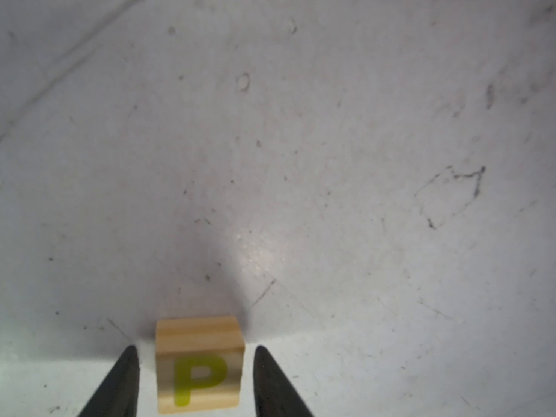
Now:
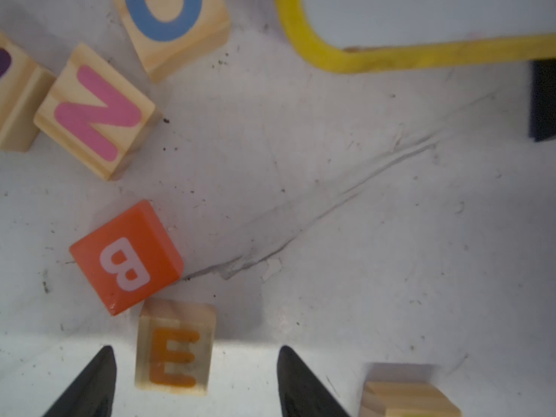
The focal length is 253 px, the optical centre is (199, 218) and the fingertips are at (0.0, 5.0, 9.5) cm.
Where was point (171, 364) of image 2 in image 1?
out of view
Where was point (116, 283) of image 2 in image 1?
out of view
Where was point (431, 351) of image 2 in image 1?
[231, 279]
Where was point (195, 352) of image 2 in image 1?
out of view
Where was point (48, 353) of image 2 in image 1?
out of view
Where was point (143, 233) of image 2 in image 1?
out of view
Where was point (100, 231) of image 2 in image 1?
out of view
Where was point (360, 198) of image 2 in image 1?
[92, 66]
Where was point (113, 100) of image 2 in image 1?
out of view
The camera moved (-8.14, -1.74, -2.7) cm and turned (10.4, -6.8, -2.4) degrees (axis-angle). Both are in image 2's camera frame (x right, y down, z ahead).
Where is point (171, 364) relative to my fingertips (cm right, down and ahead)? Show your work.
Match in image 1: out of view, so can't triangulate
Estimated depth ≈ 9.9 cm
Right of the camera ≈ -1.1 cm
Down from the camera ≈ 5.4 cm
From the fingertips = (right, down, depth) - fingertips = (-1.1, 5.4, 9.9) - (0.0, 5.0, 9.5) = (-1.1, 0.4, 0.4) cm
Between the fingers? yes
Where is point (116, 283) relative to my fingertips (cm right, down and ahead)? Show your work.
Match in image 1: out of view, so can't triangulate
Estimated depth ≈ 9.2 cm
Right of the camera ≈ -3.0 cm
Down from the camera ≈ 2.2 cm
From the fingertips = (right, down, depth) - fingertips = (-3.0, 2.2, 9.2) - (0.0, 5.0, 9.5) = (-3.0, -2.8, -0.3) cm
Between the fingers? no
